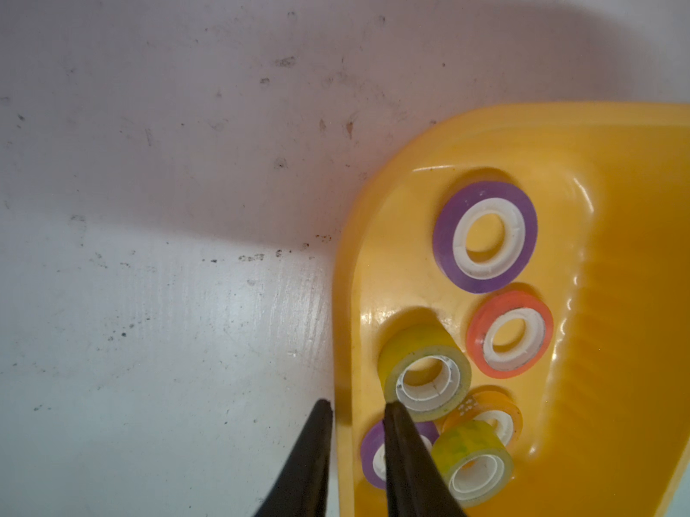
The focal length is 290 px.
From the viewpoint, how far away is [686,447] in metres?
0.13

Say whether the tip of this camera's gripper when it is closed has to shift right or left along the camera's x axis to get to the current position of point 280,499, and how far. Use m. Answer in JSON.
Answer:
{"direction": "left", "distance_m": 0.017}

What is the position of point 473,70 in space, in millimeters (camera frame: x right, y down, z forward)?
(58, -80, 128)

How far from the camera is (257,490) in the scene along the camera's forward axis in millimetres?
192

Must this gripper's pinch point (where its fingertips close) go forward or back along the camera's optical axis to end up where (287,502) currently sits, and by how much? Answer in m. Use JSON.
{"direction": "back", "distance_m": 0.037}

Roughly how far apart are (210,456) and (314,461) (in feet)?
0.48

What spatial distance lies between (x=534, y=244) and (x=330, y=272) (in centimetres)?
10.6

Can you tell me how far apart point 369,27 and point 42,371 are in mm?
215

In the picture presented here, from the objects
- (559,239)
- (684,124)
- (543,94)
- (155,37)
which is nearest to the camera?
(684,124)

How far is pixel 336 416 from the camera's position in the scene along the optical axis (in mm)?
97

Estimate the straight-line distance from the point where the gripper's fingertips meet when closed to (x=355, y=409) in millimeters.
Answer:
84

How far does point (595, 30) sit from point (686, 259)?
0.11 meters

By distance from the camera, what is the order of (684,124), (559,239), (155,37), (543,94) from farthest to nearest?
1. (559,239)
2. (543,94)
3. (155,37)
4. (684,124)

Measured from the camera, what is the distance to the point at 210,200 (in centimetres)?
13.3

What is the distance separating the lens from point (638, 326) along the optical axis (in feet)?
0.47

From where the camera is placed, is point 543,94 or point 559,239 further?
point 559,239

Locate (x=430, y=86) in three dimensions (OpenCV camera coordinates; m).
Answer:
(0.039, -0.073, 0.128)

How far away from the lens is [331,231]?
0.471ft

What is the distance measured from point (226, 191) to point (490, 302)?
0.15 metres

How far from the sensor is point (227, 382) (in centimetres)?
16.3

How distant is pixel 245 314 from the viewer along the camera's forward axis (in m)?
0.15

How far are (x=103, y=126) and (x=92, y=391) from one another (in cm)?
12.4

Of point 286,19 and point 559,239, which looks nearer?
point 286,19

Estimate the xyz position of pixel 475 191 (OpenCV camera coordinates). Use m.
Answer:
(0.063, -0.030, 0.135)

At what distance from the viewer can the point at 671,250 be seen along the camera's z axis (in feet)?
0.42

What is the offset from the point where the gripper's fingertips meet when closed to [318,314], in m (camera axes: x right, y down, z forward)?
(-0.018, -0.021, 0.061)
